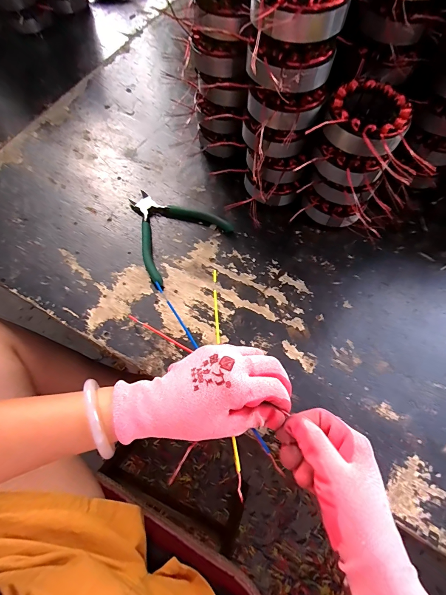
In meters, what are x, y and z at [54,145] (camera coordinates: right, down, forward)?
(-0.266, -0.240, 0.482)

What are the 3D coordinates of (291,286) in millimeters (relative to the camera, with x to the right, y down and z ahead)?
(90, -15, 399)

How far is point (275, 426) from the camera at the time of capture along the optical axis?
27.3 cm

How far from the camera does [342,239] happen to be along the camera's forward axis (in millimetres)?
425

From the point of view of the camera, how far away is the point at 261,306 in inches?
15.14

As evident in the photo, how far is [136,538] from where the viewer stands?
1.317 ft

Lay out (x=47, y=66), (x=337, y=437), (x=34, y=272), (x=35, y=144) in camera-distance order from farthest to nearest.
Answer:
(x=47, y=66)
(x=35, y=144)
(x=34, y=272)
(x=337, y=437)

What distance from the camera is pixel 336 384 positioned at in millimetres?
347

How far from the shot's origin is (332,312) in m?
0.384

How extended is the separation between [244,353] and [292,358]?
10.2 centimetres

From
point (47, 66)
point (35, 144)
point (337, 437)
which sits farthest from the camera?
point (47, 66)

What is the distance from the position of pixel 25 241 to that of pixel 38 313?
25.74 inches

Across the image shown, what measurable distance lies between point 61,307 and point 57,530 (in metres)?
0.262

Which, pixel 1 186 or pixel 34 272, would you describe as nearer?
pixel 34 272

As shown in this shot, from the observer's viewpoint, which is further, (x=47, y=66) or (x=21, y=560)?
(x=47, y=66)

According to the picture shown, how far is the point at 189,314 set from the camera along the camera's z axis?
0.377m

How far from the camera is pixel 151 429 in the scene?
254 millimetres

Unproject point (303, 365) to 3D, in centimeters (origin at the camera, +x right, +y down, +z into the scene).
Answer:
(9.3, 7.9, 35.4)

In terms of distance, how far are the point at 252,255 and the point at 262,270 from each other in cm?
2.5

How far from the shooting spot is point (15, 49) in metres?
0.562

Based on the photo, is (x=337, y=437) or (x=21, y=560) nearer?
(x=337, y=437)

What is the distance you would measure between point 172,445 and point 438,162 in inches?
32.60

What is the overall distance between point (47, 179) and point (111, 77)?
0.797ft
